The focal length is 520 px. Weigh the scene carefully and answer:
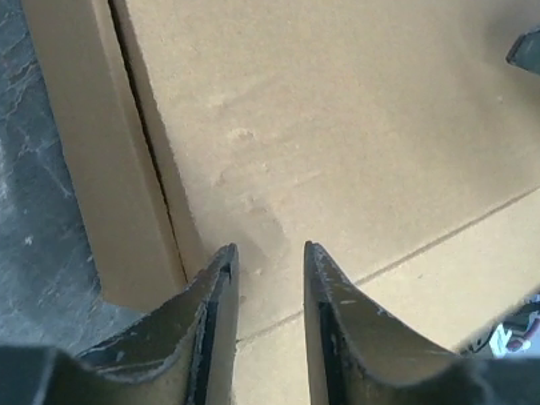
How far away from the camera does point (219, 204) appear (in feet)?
0.503

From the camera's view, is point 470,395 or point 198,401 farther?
point 198,401

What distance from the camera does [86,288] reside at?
215 mm

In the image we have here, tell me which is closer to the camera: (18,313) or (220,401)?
(220,401)

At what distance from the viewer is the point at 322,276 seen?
0.117m

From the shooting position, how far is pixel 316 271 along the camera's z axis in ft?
0.399

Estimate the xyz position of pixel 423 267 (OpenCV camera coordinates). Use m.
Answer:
(0.058, 0.024, 0.196)

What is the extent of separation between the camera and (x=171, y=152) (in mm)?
148

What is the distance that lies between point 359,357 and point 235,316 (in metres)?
0.066

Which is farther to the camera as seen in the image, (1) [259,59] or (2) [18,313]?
(2) [18,313]

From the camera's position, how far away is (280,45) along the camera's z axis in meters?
0.173

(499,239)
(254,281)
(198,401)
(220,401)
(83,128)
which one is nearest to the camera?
(198,401)

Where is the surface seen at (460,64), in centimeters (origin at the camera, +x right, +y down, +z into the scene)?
(8.2, -6.0, 22.3)

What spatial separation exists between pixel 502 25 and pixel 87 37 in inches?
7.55

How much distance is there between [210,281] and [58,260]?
0.380ft

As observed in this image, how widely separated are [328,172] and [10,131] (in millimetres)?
118

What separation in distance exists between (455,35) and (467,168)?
0.060m

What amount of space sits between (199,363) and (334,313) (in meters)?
0.029

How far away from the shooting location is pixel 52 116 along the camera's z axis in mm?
202

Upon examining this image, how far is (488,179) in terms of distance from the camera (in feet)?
0.721

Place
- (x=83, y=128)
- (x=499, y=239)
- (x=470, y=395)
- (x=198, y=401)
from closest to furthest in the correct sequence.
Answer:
(x=470, y=395) → (x=198, y=401) → (x=83, y=128) → (x=499, y=239)

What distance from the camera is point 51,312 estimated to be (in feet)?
0.673

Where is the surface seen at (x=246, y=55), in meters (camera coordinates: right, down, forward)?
(-0.008, -0.047, 0.165)
